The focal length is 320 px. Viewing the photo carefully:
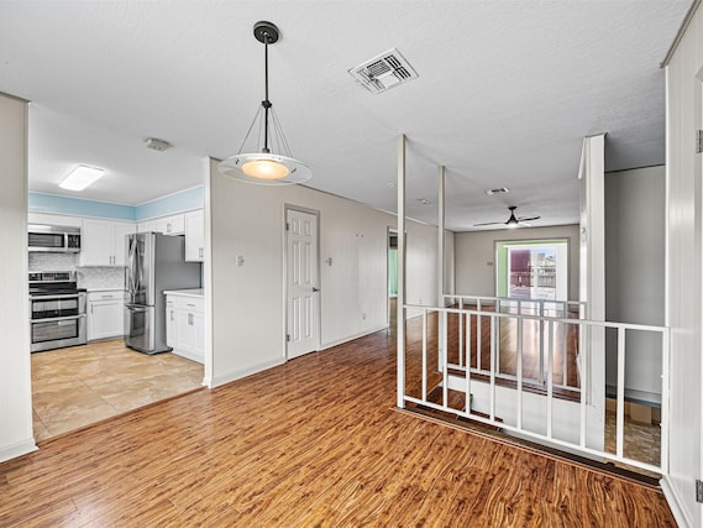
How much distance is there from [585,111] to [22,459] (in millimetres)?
4536

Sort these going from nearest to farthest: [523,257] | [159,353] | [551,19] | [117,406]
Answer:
[551,19]
[117,406]
[159,353]
[523,257]

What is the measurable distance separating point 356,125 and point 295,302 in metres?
2.49

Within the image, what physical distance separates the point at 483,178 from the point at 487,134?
1503 millimetres

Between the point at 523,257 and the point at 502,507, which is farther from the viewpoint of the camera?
the point at 523,257

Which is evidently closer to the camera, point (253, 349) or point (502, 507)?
point (502, 507)

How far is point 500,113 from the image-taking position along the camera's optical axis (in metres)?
2.47

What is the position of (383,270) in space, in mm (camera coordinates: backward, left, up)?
(-6400, -609, -123)

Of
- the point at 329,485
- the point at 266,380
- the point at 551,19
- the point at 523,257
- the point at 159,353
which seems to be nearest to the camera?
the point at 551,19

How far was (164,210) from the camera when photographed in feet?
16.3

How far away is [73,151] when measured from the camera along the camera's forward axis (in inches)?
117

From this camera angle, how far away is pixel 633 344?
3.60 m

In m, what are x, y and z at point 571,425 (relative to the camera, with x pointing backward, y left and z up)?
(-3.03, -1.99, -1.47)

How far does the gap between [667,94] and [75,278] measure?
715cm

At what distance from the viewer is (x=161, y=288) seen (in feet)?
14.5

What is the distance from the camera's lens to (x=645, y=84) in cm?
211

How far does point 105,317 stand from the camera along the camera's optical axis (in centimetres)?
515

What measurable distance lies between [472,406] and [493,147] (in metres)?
2.74

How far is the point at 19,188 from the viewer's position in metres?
2.02

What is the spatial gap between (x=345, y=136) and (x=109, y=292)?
5007 millimetres

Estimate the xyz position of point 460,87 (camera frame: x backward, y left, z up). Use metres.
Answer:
(-2.09, -0.69, 1.13)

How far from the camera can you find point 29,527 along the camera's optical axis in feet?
4.72

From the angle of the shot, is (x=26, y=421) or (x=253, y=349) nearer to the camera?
(x=26, y=421)
